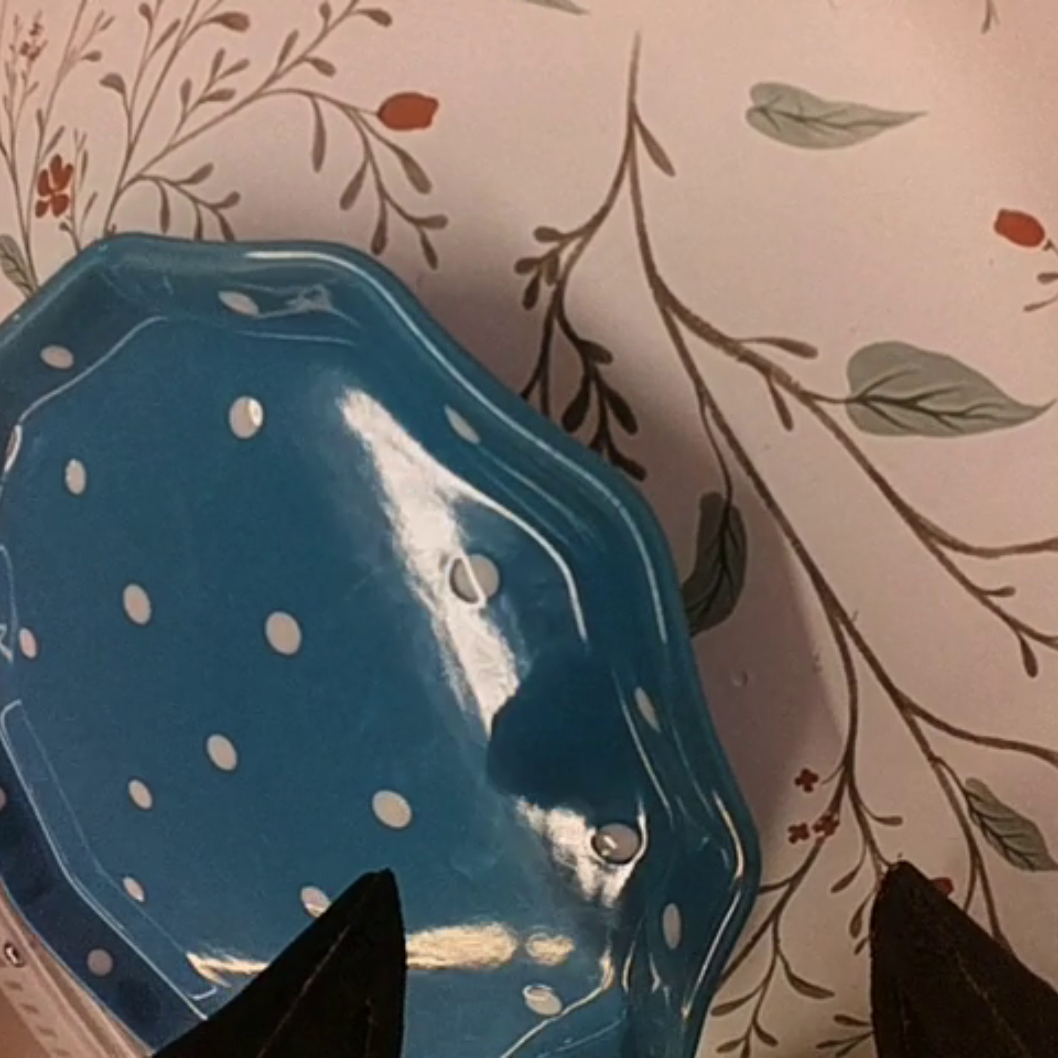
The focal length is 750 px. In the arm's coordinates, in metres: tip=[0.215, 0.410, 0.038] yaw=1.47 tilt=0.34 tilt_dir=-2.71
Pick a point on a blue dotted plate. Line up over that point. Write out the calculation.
Blue dotted plate: pixel (292, 616)
Where the gripper would land: (654, 840)
Gap right in the picture ≈ -0.061 m
Gap up in the picture ≈ 0.035 m
Picture right, in the arm's axes = (cos(yaw), sin(yaw)) = (cos(1.47), sin(1.47)) = (0.101, 0.995)
Picture up, in the arm's axes = (-sin(yaw), cos(yaw)) = (-0.995, 0.101)
Move = gap right × picture right + gap up × picture up = -0.061 × (0.101, 0.995) + 0.035 × (-0.995, 0.101) = (-0.041, -0.057) m
Target = tip + move = (0.215, 0.410) + (-0.041, -0.057) = (0.174, 0.353) m
Length of the move = √((-0.041)² + (-0.057)²) = 0.070 m
Lined up already (within 0.02 m)? 0.070 ≥ 0.02, so no
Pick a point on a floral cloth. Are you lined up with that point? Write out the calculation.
Floral cloth: pixel (926, 296)
Where the gripper would land: (654, 840)
Gap right in the picture ≈ 0.041 m
Gap up in the picture ≈ 0.083 m
Picture right, in the arm's axes = (cos(yaw), sin(yaw)) = (cos(1.47), sin(1.47)) = (0.101, 0.995)
Picture up, in the arm's axes = (-sin(yaw), cos(yaw)) = (-0.995, 0.101)
Move = gap right × picture right + gap up × picture up = 0.041 × (0.101, 0.995) + 0.083 × (-0.995, 0.101) = (-0.078, 0.049) m
Target = tip + move = (0.215, 0.410) + (-0.078, 0.049) = (0.137, 0.459) m
Length of the move = √((-0.078)² + 0.049²) = 0.092 m
Lined up (within 0.02 m)? 0.092 ≥ 0.02, so no
